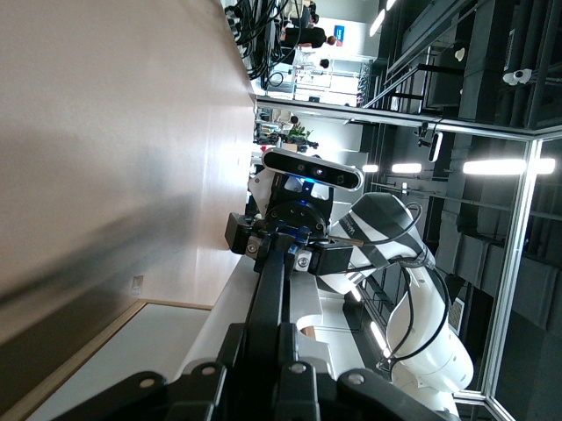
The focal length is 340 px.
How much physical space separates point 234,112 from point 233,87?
0.245 ft

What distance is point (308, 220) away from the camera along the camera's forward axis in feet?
1.037

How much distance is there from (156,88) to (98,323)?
264mm

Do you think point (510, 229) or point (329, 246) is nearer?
point (329, 246)

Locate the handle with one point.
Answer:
(270, 289)

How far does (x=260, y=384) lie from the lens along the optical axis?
13.4cm

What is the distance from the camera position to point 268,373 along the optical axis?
0.444 feet

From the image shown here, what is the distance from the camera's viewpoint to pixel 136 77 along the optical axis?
343mm

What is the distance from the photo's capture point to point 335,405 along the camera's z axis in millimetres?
106

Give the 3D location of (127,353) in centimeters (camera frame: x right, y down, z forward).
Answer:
(-14.2, 12.6, 30.7)

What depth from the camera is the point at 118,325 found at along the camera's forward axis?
35.6cm

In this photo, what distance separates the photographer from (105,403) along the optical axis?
10.0 centimetres

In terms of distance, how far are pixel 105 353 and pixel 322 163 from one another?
0.861 ft

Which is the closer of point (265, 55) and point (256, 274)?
point (256, 274)

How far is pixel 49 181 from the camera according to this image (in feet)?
0.770

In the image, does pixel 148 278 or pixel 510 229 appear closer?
pixel 148 278

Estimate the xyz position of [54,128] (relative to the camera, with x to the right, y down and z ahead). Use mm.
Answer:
(-158, -59, 233)

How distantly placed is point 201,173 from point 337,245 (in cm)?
41.0
